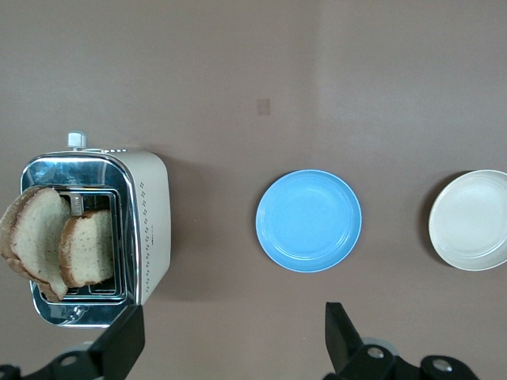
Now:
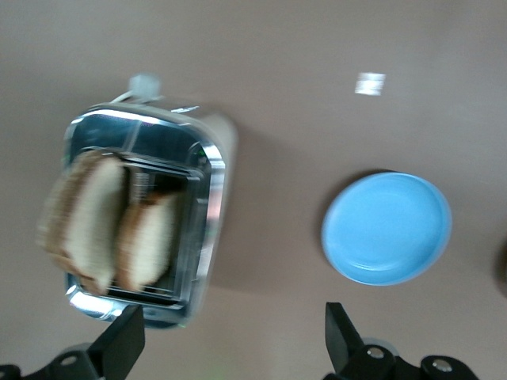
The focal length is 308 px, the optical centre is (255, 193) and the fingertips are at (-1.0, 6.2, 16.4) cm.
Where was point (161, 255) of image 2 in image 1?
[99, 259]
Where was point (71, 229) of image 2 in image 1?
[18, 238]
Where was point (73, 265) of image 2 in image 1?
[24, 267]
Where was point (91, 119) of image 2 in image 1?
[34, 166]
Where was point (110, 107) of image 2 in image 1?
[48, 155]
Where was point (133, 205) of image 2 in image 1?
[69, 220]
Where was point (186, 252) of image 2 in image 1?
[121, 255]
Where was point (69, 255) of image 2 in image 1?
[19, 257]
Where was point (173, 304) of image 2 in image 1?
[120, 301]
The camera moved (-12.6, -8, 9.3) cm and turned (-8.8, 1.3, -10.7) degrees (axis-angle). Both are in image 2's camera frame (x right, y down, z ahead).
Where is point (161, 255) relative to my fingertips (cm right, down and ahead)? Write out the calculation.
In image 1: (99, 259)
Lens distortion: small
Corrected for the turn = (99, 259) rotated by (8.8, -1.3, 10.7) degrees = (87, 181)
Shift in x = 87 - 161 = -74 px
Pixels from centre = 87 - 255 = -168 px
Depth = (focal length * move right - pixels from centre * move ahead) / shift = (308 * (-12.6) - (-168) * 9.3) / (-74) = (-3880.8 - (-1562.4)) / (-74) = -2318.4 / (-74) = 31.3 cm
Right of the camera = (x - centre x) * depth / focal length = (161 - 255) * 31.3 / 308 = -9.6 cm
Down from the camera = (y - centre y) * depth / focal length = (255 - 193) * 31.3 / 308 = 6.3 cm
From the fingertips = (right, down, depth) - fingertips = (-9.6, 6.3, 31.3) - (-1.0, 6.2, 16.4) = (-8.6, 0.1, 14.9) cm
Would the fingertips close on that exact spot? no
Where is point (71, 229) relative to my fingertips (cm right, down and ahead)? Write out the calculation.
In image 1: (18, 238)
Lens distortion: small
Corrected for the turn = (18, 238) rotated by (8.8, -1.3, 10.7) degrees = (7, 145)
Shift in y = 145 - 229 = -84 px
Pixels from centre = 145 - 193 = -48 px
Depth = (focal length * move down - pixels from centre * move ahead) / shift = (308 * (-8) - (-48) * 9.3) / (-84) = (-2464 - (-446.4)) / (-84) = -2017.6 / (-84) = 24.0 cm
Right of the camera ~ -14.6 cm
Down from the camera ~ 2.9 cm
From the fingertips = (right, down, depth) - fingertips = (-14.6, 2.9, 24.0) - (-1.0, 6.2, 16.4) = (-13.6, -3.3, 7.6) cm
Would the fingertips close on that exact spot? no
